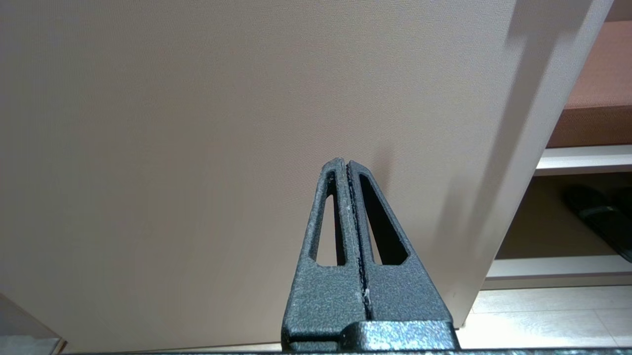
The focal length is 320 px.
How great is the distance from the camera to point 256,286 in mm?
631

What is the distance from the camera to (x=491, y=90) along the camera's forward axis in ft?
1.24

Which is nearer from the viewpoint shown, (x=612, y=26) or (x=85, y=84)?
(x=85, y=84)

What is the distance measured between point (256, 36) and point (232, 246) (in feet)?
1.15

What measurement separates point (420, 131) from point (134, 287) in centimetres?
60.5

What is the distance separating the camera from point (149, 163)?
440 millimetres

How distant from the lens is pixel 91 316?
711 mm

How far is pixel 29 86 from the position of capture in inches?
14.57

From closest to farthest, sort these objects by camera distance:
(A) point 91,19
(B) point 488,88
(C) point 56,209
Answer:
(A) point 91,19 < (B) point 488,88 < (C) point 56,209

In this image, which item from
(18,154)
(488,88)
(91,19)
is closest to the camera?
(91,19)

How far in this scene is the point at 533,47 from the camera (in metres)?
0.34

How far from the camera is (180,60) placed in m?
0.35

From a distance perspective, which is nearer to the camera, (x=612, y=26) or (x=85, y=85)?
(x=85, y=85)

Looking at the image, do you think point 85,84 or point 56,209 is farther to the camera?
point 56,209

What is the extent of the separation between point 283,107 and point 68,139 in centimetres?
28.7

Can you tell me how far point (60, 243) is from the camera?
549 millimetres

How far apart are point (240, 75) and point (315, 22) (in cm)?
10.0

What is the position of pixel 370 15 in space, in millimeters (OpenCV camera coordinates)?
(55, -169, 323)

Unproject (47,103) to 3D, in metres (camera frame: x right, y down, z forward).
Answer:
(-0.323, -0.095, 0.383)

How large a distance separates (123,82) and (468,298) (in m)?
0.72

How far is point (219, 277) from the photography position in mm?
610

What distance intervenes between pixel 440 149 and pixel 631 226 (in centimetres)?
81.6

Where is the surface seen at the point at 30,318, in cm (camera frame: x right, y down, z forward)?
(-64.8, 31.1, 72.7)
